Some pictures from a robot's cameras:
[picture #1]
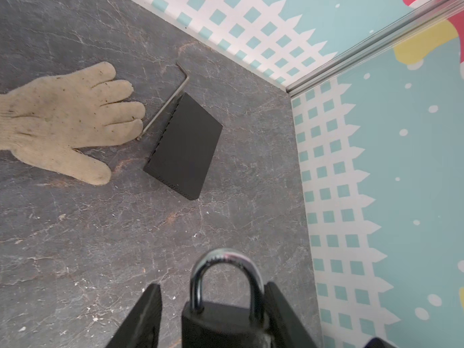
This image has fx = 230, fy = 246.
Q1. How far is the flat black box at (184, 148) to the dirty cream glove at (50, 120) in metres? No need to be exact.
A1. 0.19

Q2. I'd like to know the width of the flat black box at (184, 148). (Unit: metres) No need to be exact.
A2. 0.10

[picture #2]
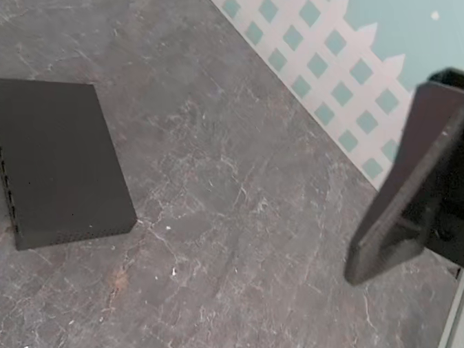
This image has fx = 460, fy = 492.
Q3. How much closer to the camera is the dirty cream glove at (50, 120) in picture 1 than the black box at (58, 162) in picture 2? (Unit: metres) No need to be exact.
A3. 0.14

